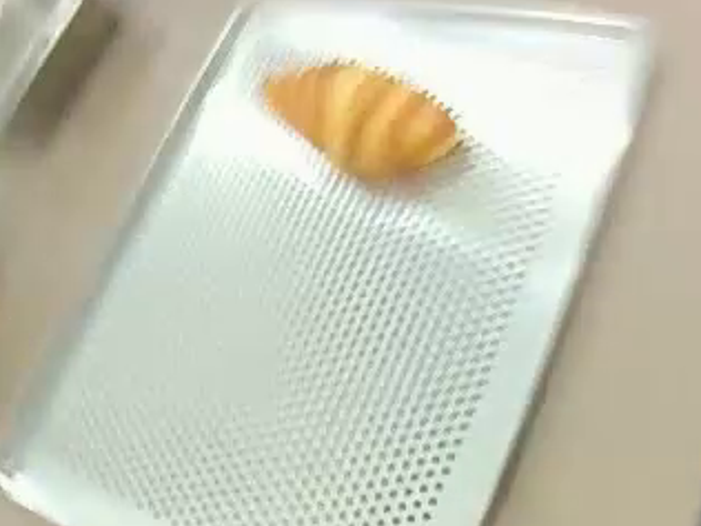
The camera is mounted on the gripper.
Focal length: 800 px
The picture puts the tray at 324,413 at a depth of 16.9in.
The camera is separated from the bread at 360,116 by 18.0in.
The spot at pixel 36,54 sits 24.0in from the camera.
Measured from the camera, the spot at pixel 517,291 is 16.6in away.
